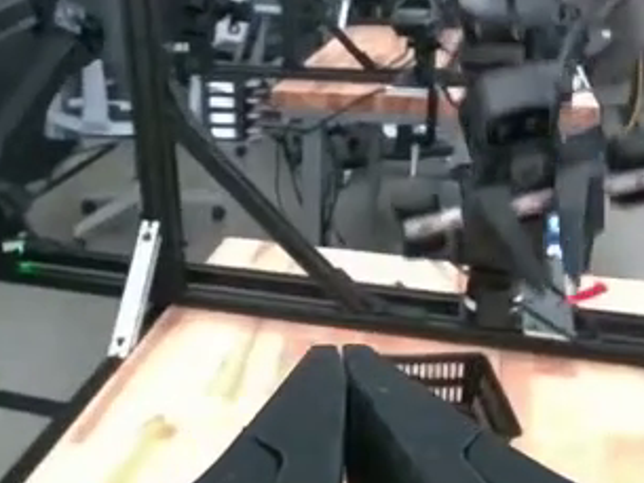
Compared with pixel <619, 258>, is pixel <408, 441> closer to the camera? Return a boolean.
true
Do you think pixel <66, 389> or pixel <573, 34> is closer to the camera?
pixel <573, 34>
For this image, determine the depth of pixel <341, 298>. A rough figure will do.
747 millimetres
Checking: how far is pixel <444, 365> from my camera right now? A rough figure will do.
634 millimetres
